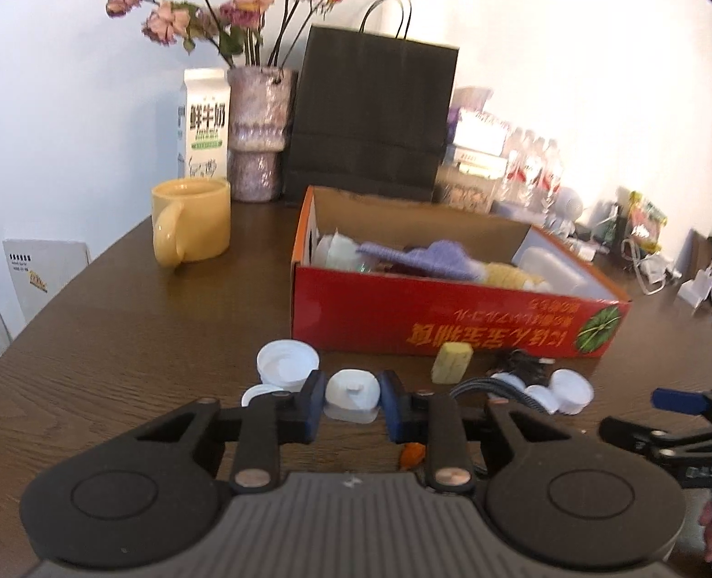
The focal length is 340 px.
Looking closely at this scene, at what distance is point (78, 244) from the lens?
680 millimetres

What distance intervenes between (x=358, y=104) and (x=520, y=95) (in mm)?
385

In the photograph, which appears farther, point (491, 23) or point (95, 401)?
point (491, 23)

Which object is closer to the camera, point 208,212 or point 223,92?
point 208,212

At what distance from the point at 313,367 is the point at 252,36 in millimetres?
522

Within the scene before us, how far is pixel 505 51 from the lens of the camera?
54.4cm

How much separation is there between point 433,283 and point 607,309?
192mm

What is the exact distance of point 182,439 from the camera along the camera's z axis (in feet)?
0.219

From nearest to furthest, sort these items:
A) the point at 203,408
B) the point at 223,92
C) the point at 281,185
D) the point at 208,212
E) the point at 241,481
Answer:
1. the point at 241,481
2. the point at 203,408
3. the point at 208,212
4. the point at 223,92
5. the point at 281,185

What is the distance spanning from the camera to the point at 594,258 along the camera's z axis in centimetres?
64.3

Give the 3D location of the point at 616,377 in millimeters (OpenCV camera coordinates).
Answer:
(274, 92, 271)

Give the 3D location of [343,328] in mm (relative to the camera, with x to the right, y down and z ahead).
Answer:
(-9, 29, 245)

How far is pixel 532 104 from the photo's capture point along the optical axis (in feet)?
1.978

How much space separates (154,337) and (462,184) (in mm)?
538

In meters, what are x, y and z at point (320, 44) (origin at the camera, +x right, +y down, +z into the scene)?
(-0.058, -0.403, 0.455)

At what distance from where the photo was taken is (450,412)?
0.086 m

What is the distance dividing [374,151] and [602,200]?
2.148 ft

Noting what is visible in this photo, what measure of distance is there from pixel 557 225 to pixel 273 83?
26.53 inches

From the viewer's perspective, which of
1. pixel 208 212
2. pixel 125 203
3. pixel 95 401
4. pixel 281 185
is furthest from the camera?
pixel 125 203

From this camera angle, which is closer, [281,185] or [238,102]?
[238,102]

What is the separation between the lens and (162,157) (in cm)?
61.3

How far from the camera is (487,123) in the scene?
50.2cm

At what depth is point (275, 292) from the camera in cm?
32.4
